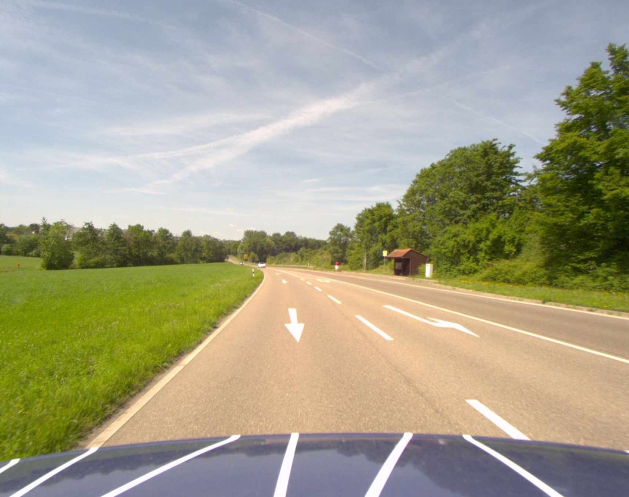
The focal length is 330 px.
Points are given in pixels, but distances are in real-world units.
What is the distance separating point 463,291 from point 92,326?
57.6 feet

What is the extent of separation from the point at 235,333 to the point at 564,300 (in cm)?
1186

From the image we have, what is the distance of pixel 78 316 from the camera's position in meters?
9.05

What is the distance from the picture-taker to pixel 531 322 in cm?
914

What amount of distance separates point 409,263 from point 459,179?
1091 centimetres

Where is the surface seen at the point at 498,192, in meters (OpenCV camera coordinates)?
(17.26, -5.19, 33.16)

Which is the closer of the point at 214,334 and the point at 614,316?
the point at 214,334

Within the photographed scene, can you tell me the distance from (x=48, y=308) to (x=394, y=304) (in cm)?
1182

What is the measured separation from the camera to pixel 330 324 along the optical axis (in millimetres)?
8889

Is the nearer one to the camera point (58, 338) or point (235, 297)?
point (58, 338)

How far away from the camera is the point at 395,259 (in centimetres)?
4161

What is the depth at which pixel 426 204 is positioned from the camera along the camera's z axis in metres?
40.2

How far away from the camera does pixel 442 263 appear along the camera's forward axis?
104 feet

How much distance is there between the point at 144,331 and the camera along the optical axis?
7.13m

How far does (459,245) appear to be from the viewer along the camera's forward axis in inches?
1146

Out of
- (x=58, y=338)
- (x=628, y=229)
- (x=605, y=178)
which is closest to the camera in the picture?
(x=58, y=338)

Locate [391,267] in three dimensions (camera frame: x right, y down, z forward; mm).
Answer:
(10204, 2631, 45660)

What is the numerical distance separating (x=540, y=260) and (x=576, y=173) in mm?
6270

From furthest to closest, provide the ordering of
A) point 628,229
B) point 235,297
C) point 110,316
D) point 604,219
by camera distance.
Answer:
point 628,229, point 604,219, point 235,297, point 110,316

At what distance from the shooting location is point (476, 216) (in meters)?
31.0

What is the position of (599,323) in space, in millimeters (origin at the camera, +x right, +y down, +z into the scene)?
(7343, 1961, 9019)

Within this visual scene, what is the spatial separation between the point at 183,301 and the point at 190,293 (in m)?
4.25

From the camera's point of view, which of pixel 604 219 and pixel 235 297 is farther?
pixel 604 219
